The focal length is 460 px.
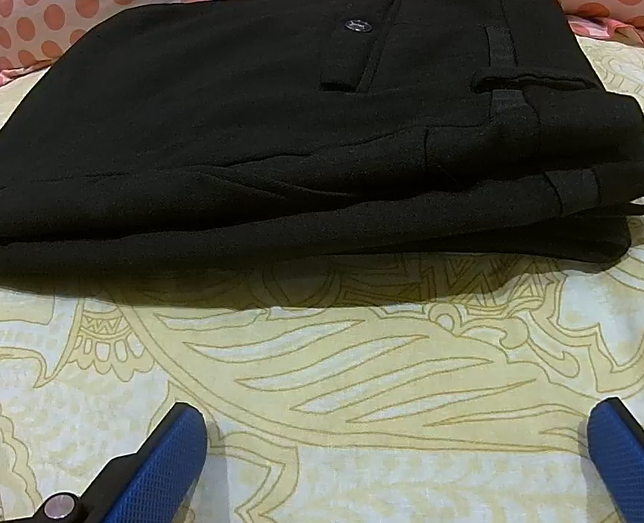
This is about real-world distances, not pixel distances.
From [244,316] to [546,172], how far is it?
10.2 cm

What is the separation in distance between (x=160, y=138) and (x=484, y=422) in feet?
0.538

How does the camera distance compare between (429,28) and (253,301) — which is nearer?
(253,301)

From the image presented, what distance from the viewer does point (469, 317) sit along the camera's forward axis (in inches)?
5.18

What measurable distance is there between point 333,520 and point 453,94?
155 mm

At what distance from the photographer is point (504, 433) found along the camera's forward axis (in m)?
0.106

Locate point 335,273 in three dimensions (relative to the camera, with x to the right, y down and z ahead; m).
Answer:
(0.004, 0.004, 0.151)

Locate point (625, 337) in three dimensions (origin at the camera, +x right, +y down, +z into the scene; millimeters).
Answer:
(91, 23, 116)

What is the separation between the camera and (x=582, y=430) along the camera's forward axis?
0.101m

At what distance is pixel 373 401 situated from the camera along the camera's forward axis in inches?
4.67

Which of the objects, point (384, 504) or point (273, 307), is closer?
point (384, 504)

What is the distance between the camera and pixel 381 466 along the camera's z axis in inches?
4.16

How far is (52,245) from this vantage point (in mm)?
151

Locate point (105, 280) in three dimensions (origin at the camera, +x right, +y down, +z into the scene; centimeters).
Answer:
(-8.3, 0.6, 16.2)

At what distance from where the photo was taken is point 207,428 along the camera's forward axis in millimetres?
119

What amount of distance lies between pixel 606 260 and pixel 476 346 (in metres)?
0.060

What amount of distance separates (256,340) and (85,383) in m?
0.061

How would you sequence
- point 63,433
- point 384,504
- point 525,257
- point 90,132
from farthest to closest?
point 90,132 > point 525,257 > point 63,433 > point 384,504

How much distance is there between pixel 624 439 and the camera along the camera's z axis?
0.259ft

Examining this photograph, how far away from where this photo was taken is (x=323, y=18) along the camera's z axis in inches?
9.30

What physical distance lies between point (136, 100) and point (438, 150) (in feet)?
0.549

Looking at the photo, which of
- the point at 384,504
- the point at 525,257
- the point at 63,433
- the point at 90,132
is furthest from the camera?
the point at 90,132

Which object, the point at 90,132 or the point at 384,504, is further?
the point at 90,132
